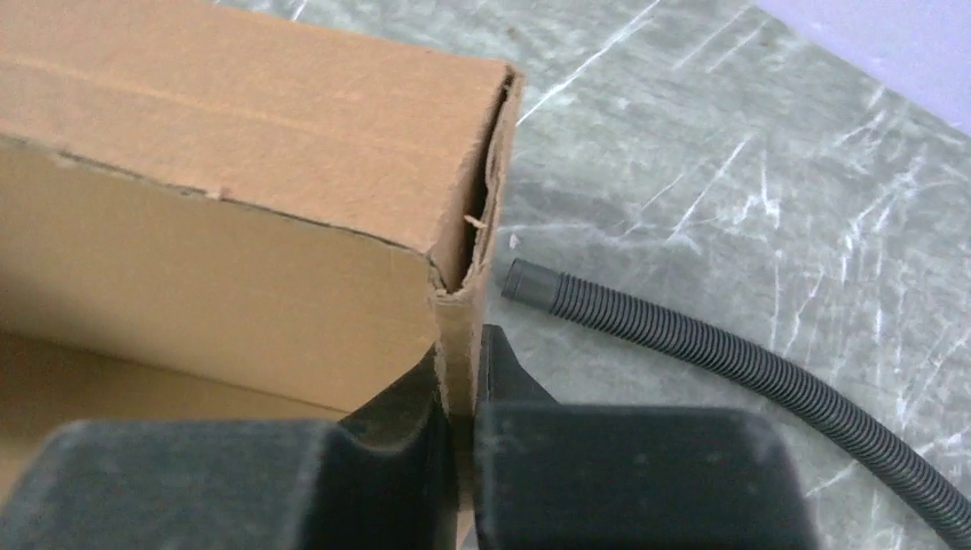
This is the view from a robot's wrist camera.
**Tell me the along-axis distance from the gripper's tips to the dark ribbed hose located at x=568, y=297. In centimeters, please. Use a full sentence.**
Looking down the gripper's axis, the fingertips are behind the dark ribbed hose located at x=568, y=297 by 8.2 cm.

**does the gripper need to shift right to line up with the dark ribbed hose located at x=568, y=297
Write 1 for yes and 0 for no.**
1

